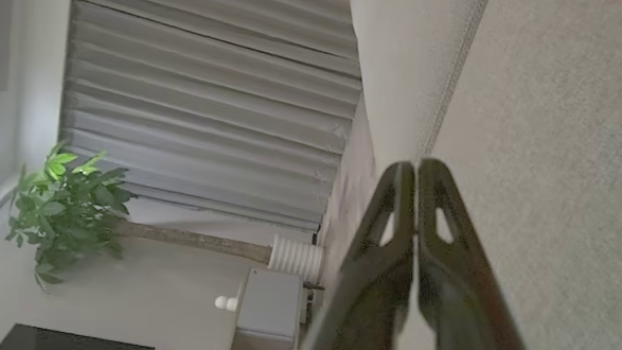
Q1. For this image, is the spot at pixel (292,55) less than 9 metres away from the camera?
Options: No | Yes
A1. Yes

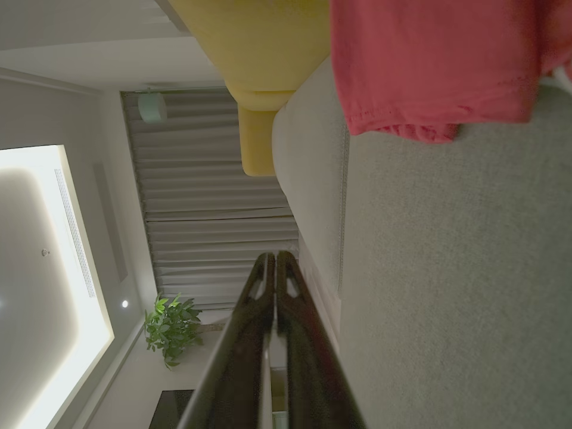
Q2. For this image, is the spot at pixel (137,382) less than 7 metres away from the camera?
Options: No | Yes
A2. Yes

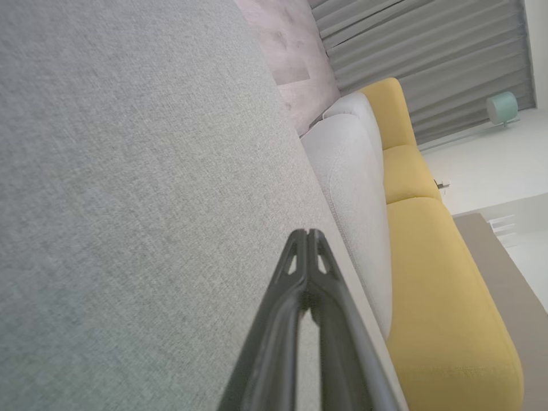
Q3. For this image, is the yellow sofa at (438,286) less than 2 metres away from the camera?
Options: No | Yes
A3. Yes

